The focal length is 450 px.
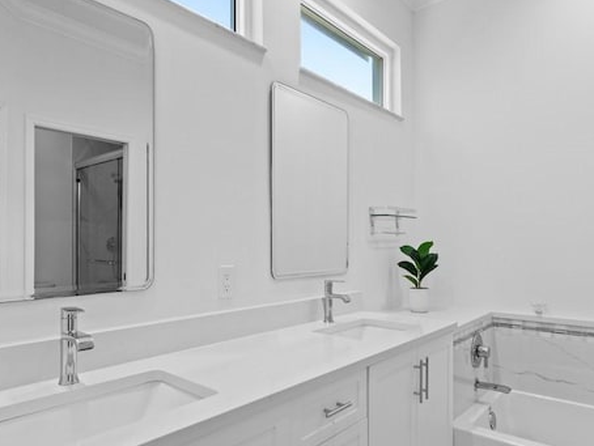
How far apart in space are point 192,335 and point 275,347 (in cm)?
28

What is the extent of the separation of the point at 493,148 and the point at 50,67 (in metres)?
2.32

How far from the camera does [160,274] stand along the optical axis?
56.6 inches

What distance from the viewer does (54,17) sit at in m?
1.24

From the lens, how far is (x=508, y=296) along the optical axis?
2.55 metres

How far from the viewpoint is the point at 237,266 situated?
169 centimetres

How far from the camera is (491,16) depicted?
273 cm

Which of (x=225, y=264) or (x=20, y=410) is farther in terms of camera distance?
(x=225, y=264)

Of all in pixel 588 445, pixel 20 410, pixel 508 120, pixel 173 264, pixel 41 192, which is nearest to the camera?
pixel 20 410

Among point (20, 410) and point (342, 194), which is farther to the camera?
point (342, 194)

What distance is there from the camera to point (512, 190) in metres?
2.58

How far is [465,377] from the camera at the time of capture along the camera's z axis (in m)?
2.18

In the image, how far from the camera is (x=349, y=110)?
2.39 m

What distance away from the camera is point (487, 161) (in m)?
2.69

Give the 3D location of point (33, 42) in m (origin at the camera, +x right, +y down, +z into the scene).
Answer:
(-0.67, -0.46, 1.19)

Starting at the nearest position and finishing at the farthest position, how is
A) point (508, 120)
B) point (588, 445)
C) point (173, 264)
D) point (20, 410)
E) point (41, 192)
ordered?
point (20, 410) < point (41, 192) < point (173, 264) < point (588, 445) < point (508, 120)

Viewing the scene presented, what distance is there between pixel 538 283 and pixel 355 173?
1.19 m

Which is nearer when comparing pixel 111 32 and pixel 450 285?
pixel 111 32

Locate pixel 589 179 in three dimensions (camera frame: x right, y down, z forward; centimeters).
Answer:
(152, -22, 233)

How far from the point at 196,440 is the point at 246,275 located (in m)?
0.90

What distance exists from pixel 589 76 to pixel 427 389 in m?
1.86

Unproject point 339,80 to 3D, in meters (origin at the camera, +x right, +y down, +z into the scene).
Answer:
(0.23, -0.76, 2.47)

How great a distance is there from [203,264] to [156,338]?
0.30 m
